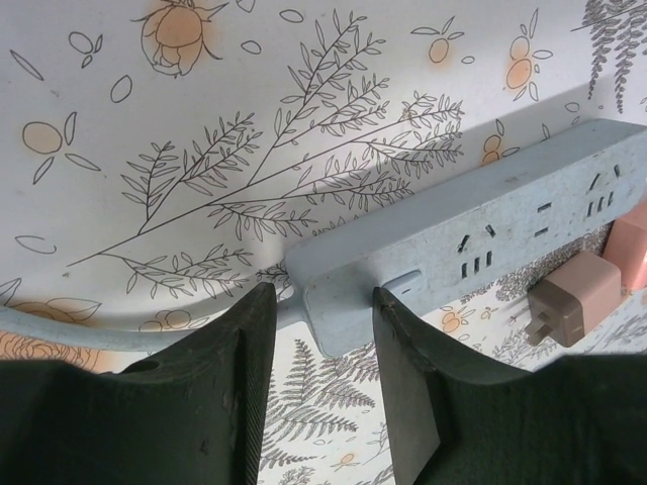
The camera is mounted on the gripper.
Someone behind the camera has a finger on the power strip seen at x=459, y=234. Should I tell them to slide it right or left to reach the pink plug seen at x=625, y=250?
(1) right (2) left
(1) right

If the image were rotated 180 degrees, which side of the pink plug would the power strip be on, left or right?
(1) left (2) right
(2) right

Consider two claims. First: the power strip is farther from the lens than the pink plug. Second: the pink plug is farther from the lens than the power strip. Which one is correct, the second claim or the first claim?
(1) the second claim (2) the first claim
(1) the second claim

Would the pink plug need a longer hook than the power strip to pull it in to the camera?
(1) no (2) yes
(2) yes

